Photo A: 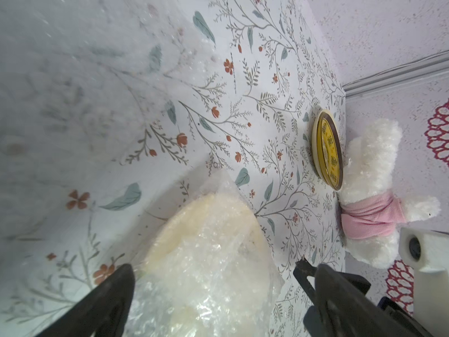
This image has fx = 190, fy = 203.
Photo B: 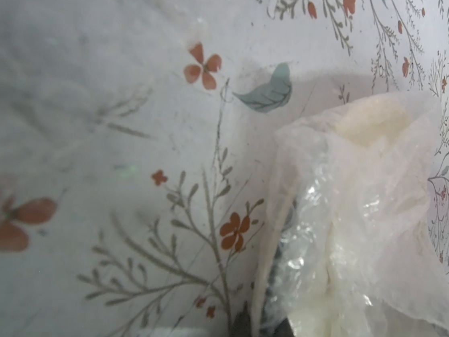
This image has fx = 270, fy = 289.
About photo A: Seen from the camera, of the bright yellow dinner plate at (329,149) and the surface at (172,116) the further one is the bright yellow dinner plate at (329,149).
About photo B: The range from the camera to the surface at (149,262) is 2.9 inches.
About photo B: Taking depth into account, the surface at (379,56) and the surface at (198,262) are 5.3 inches apart.
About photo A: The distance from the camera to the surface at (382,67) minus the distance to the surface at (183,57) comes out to 13.9 inches.
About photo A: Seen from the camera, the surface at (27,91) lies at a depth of 4.1 inches.
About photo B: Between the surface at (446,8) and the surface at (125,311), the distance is 11.5 inches.
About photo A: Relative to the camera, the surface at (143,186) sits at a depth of 5.7 inches.
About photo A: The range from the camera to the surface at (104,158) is 5.0 inches.
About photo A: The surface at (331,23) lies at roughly 16.7 inches from the camera.
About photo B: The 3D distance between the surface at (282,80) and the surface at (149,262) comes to 2.7 inches.
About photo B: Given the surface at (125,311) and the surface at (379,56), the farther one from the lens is the surface at (379,56).
